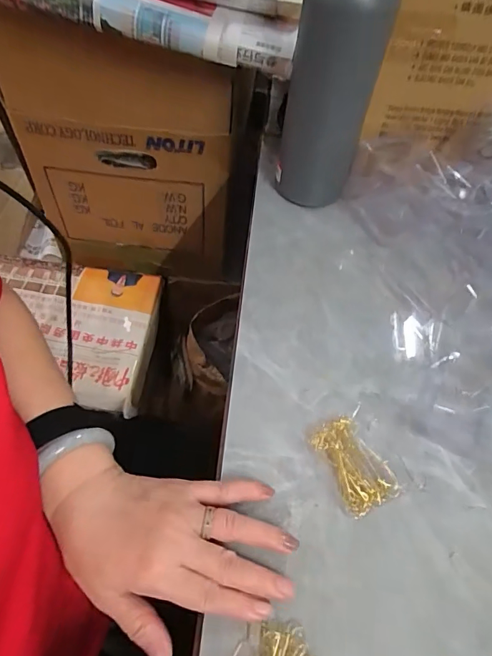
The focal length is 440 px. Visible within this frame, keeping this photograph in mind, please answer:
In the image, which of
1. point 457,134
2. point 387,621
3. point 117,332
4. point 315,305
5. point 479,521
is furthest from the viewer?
point 117,332

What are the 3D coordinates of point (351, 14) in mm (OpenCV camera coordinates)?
(92, -275, 385)

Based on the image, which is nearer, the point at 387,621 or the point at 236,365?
the point at 387,621

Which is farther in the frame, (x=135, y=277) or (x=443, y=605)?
(x=135, y=277)

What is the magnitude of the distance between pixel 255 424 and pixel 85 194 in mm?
540

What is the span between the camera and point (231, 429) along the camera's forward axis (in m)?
0.36

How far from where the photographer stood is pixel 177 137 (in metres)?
0.64

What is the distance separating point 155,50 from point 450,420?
549 mm

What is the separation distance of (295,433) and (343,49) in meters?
0.37

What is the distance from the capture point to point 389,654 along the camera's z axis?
27.7 cm

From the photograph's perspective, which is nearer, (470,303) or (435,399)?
(435,399)

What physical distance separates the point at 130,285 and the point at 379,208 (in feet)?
1.52

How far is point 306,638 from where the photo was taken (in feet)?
0.91

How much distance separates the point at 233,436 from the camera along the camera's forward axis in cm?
36.0

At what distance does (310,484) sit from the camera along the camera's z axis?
33.9cm

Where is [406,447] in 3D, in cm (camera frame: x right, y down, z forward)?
(13.2, 9.8, 36.1)

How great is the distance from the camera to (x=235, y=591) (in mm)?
283

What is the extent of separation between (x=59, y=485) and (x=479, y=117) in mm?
569

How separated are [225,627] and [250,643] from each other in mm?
18

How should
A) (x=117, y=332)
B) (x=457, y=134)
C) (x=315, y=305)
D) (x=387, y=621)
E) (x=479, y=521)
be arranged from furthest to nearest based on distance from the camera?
(x=117, y=332), (x=457, y=134), (x=315, y=305), (x=479, y=521), (x=387, y=621)

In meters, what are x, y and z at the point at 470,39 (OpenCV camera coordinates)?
(0.230, -0.296, 0.451)

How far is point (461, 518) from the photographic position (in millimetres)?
334

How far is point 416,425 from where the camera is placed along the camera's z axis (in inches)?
14.70
